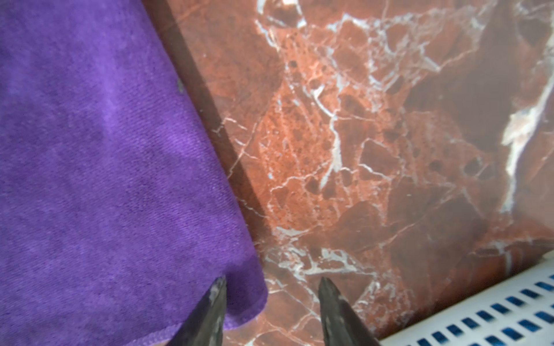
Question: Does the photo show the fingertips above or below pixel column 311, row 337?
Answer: above

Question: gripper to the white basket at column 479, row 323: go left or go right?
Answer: right

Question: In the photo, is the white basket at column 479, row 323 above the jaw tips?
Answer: no

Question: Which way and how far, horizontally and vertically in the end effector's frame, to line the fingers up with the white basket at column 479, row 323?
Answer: right 134 millimeters, down 46 millimeters

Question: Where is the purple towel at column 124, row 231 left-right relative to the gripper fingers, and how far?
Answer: left 72 millimeters

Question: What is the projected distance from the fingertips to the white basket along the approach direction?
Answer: 7 millimeters

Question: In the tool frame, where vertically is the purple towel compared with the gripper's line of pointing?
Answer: up 19 millimeters

